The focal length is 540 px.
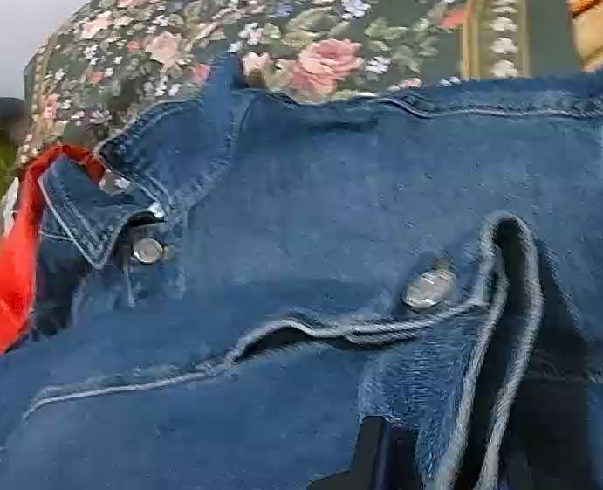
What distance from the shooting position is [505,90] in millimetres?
226

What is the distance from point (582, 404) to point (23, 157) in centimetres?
77.0

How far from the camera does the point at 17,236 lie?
0.560 meters

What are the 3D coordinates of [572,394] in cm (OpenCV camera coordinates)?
(7.3, 4.1, 12.9)

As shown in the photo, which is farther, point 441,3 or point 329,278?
point 441,3

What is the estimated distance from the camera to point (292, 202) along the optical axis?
0.271 m

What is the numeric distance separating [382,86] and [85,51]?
57.2 cm

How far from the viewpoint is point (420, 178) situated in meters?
0.224

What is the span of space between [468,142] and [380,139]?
1.94 inches

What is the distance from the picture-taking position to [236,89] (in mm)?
313

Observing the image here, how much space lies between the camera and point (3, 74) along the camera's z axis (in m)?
1.632

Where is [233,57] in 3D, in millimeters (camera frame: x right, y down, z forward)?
(-50, -125, 346)

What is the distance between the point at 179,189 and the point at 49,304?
0.474 feet

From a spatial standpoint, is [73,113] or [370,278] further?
[73,113]

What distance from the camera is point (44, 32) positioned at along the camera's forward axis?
1.541m

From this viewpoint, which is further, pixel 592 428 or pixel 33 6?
pixel 33 6

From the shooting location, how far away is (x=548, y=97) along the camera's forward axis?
206mm
